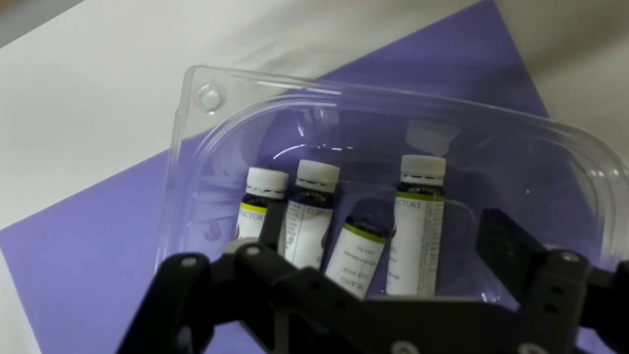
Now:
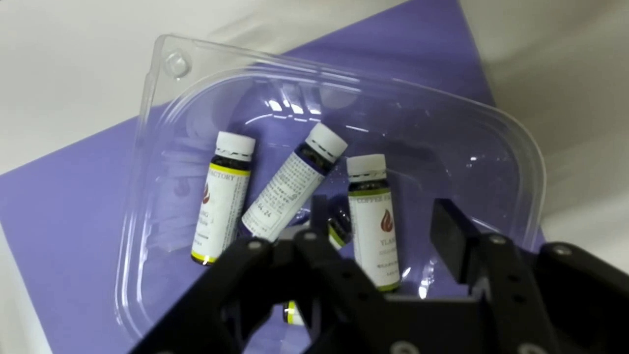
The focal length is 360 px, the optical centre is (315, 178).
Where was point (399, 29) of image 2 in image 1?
[440, 46]
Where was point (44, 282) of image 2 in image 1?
[63, 339]
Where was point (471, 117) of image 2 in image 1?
[526, 136]
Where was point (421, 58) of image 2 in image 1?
[466, 76]
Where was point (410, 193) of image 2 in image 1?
[464, 222]
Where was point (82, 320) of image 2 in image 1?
out of view
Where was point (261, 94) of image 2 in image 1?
[294, 123]
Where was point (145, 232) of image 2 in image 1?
hidden
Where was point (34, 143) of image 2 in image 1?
[52, 188]
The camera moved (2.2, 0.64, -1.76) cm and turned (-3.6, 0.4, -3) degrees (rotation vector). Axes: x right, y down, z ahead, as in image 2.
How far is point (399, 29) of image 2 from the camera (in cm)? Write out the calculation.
Match in image 1: (440, 46)
Lens distortion: small
With the camera's turn undone = (440, 46) rotated by (3.6, -0.4, 3) degrees = (448, 27)
Parallax in x = 448 - 399 = 49 px
Pixels from centre = 448 - 315 = 133 px
Depth = (focal length * move right - pixels from centre * move ahead) / parallax = (360 * 2.2 - 133 * (-1.76)) / 49 = (792 - (-234.08)) / 49 = 1026.08 / 49 = 20.9 cm
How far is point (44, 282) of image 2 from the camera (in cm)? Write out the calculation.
Match in image 1: (63, 339)
Lens distortion: small
With the camera's turn undone = (63, 339) rotated by (3.6, -0.4, 3) degrees = (58, 300)
Parallax in y = 300 - 282 = 18 px
Pixels from centre = 300 - 178 = 122 px
Depth = (focal length * move down - pixels from centre * move ahead) / parallax = (360 * 0.64 - 122 * (-1.76)) / 18 = (230.4 - (-214.72)) / 18 = 445.12 / 18 = 24.7 cm
